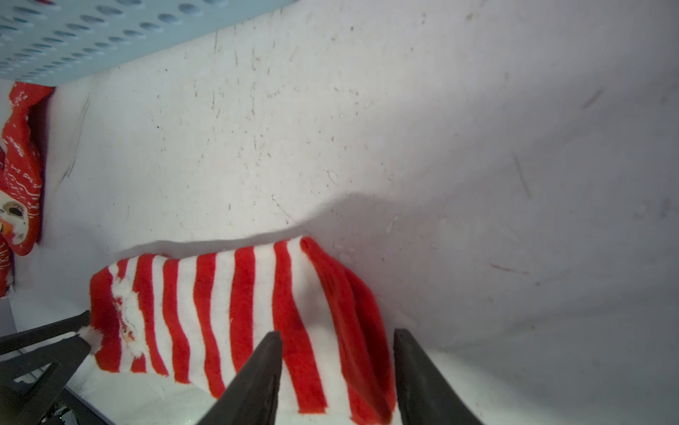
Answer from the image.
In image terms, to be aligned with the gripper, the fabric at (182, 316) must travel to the right.
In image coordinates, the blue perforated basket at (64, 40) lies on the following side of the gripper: left.
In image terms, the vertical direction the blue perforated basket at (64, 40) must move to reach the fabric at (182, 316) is down.
